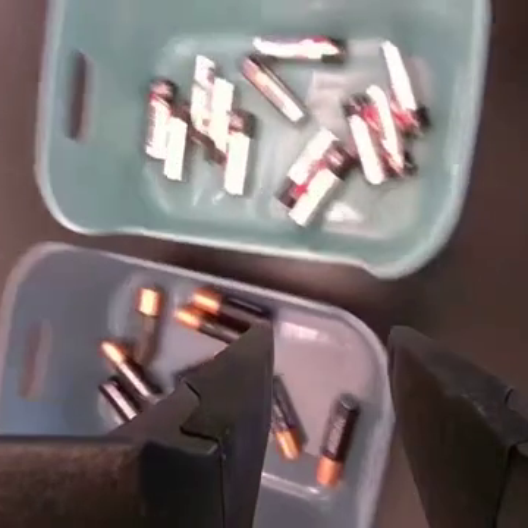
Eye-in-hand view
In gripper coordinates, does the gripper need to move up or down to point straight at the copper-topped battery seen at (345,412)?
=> The gripper should go down.
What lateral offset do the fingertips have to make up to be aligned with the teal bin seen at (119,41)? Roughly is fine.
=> Looks like 11cm to the left.
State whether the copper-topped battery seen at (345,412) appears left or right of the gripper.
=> Easy: right.
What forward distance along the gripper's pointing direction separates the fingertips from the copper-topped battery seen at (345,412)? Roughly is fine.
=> 13cm ahead.
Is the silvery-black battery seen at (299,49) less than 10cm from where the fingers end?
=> Nope
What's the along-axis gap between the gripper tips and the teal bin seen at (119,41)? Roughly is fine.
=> Around 20cm forward.
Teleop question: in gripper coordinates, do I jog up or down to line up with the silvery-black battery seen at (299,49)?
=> Shift up.
